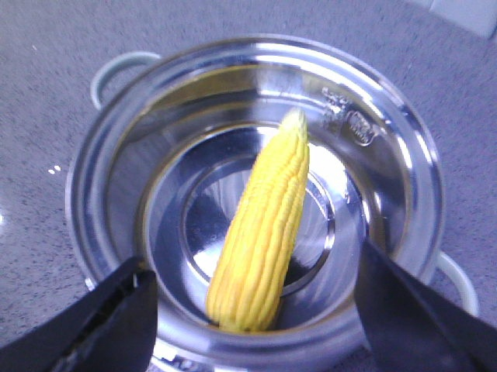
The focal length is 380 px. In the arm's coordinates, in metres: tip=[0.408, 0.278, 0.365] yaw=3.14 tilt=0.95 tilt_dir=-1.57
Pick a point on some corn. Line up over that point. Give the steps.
Corn: pixel (242, 301)
Where the gripper would land: (258, 345)
Offset right in the image ≈ -0.010 m
Offset up in the image ≈ 0.031 m
Image right, in the arm's axes = (cos(yaw), sin(yaw)) = (cos(3.14), sin(3.14)) = (-1.000, 0.002)
Image up, in the arm's axes = (-sin(yaw), cos(yaw)) = (-0.002, -1.000)
Move = offset right × image right + offset up × image up = -0.010 × (-1.000, 0.002) + 0.031 × (-0.002, -1.000) = (0.010, -0.031) m
Goal = tip + move = (0.408, 0.278) + (0.010, -0.031) = (0.418, 0.247) m
Length of the move = √(0.010² + (-0.031)²) = 0.033 m
Lined up before moving (within 0.02 m)? 0.033 ≥ 0.02, so no
